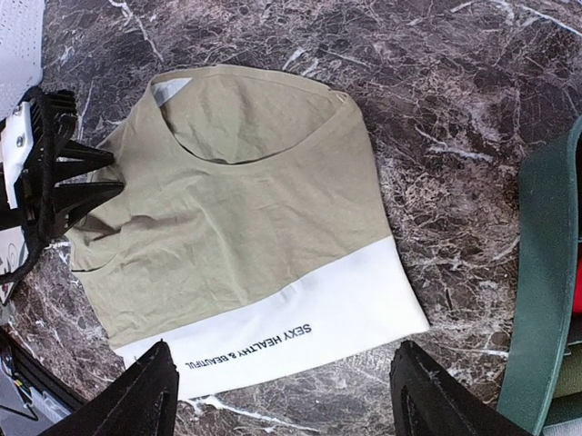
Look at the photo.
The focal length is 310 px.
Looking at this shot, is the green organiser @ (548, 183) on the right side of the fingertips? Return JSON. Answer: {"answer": true}
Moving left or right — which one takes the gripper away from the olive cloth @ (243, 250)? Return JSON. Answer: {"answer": "right"}
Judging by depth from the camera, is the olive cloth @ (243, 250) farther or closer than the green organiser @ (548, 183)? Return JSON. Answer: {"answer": "farther"}
